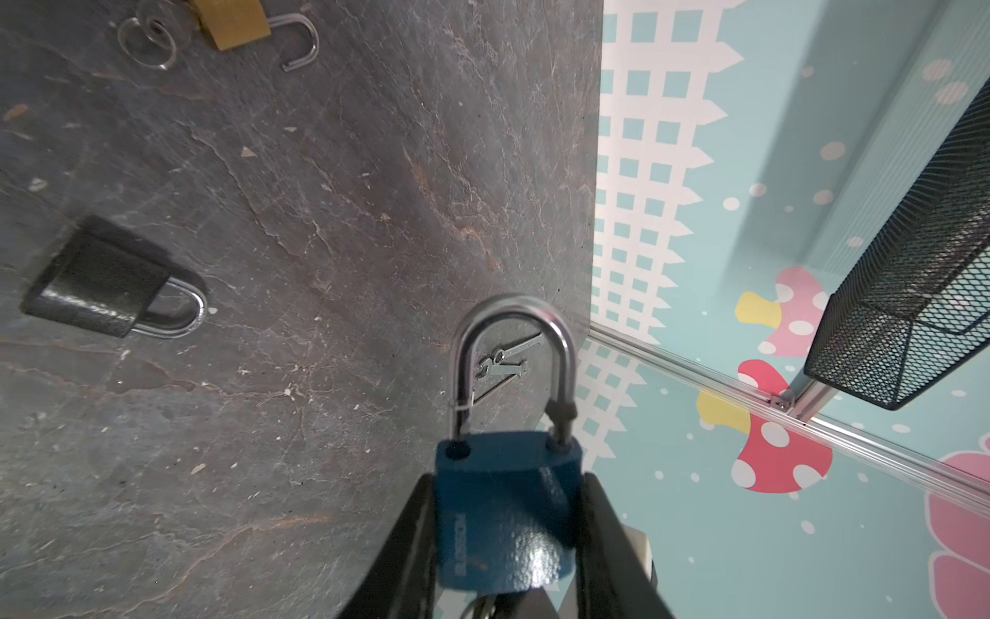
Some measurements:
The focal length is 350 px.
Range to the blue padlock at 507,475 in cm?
about 8.3 cm
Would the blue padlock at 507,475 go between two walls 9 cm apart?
yes
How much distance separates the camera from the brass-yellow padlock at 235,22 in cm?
about 14.3 cm
